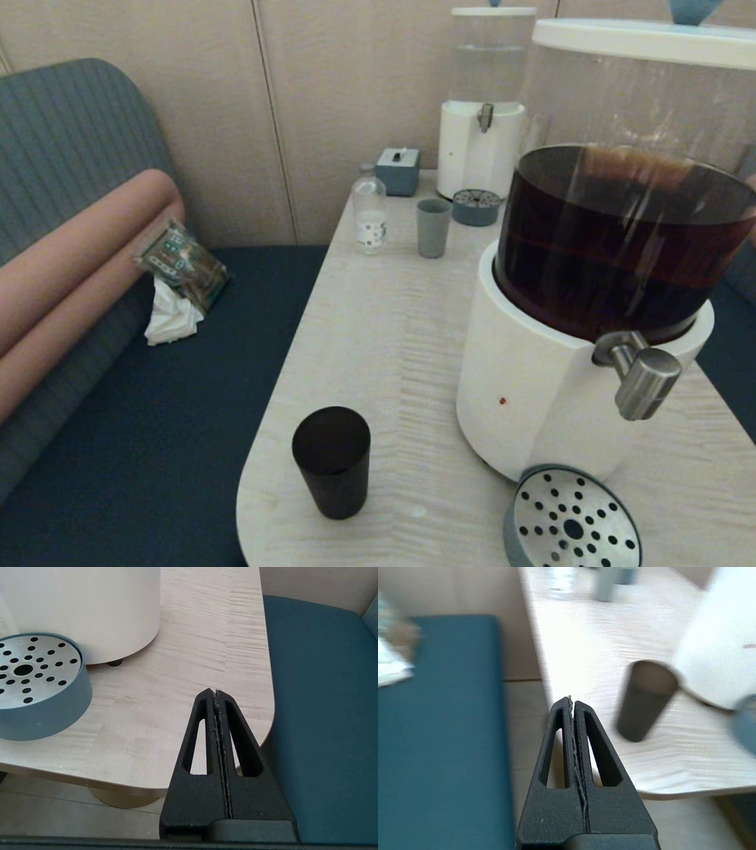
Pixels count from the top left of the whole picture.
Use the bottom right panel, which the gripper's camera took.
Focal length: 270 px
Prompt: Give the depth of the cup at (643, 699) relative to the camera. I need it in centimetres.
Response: 37.3 cm

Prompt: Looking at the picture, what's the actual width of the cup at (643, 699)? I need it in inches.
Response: 2.3 in

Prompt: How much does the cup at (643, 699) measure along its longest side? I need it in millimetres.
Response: 131 mm

